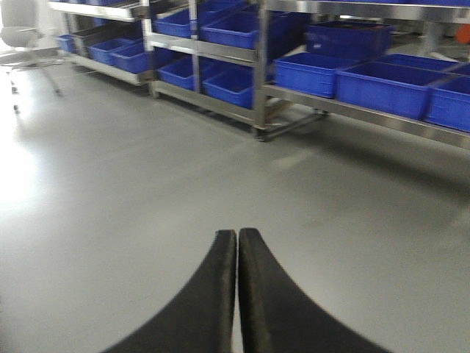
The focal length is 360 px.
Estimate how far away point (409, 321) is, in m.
1.196
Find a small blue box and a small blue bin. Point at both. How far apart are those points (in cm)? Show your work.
Small blue box: pixel (449, 110), depth ≈ 163.5 cm
Small blue bin: pixel (397, 90), depth ≈ 175.6 cm
Offset in the image plane ≈ 21.3 cm
Depth offset = 175.6 − 163.5 = 12.1 cm
Distance = √(offset in the image plane² + depth offset²) = √(21.3² + 12.1²) = 24.5 cm
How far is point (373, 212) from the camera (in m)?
1.744
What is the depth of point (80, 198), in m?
1.911
